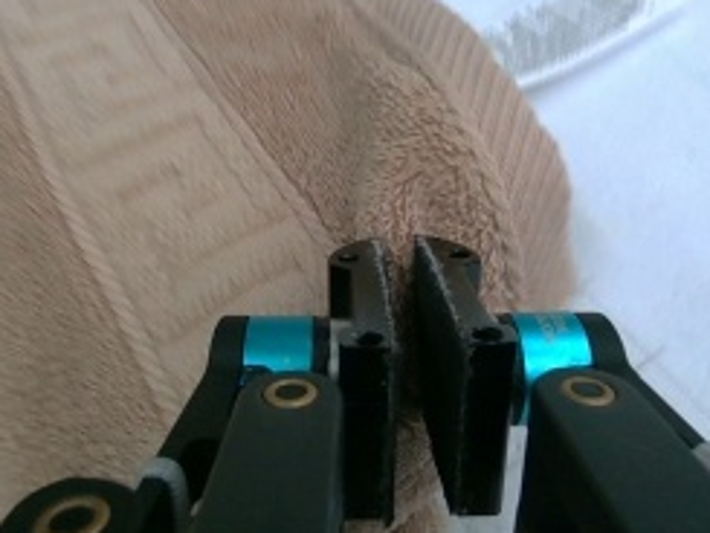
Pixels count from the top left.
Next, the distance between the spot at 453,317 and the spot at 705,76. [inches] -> Somewhere around 4.2 inches.
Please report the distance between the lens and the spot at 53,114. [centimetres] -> Maybe 16.7 centimetres.
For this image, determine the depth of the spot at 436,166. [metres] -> It's roughly 0.123 metres from the lens.
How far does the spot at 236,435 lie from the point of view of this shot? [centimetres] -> 6.4 centimetres, roughly.
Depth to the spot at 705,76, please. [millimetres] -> Close to 149 millimetres.
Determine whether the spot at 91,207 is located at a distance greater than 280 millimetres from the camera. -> no
